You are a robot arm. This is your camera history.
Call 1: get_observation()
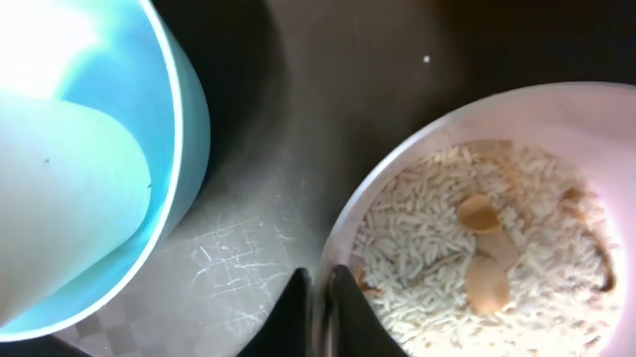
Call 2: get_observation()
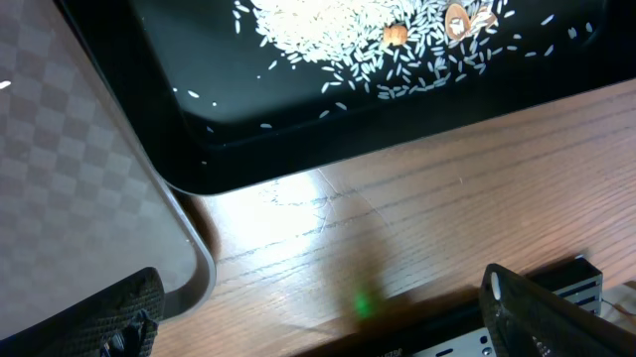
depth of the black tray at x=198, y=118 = 7.2 inches
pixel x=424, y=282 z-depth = 10.8 inches
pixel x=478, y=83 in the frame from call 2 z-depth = 7.6 inches
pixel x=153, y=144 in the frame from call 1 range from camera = 5.0 inches
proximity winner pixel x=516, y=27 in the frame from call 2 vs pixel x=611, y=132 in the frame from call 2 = Pixel x=516, y=27 in the frame from call 2
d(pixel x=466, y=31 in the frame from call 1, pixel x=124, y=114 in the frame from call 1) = 5.3 inches
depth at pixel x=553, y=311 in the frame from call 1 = 4.3 inches
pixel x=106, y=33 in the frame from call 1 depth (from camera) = 4.9 inches
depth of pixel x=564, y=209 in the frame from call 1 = 4.3 inches
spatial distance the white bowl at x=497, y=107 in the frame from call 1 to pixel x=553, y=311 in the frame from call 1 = 2.9 inches
